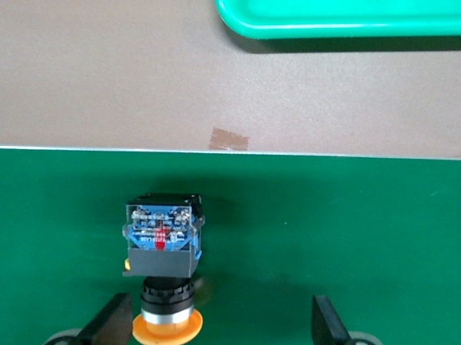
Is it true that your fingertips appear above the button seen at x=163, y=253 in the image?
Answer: no
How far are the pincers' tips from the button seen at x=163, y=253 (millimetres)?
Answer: ~43 millimetres
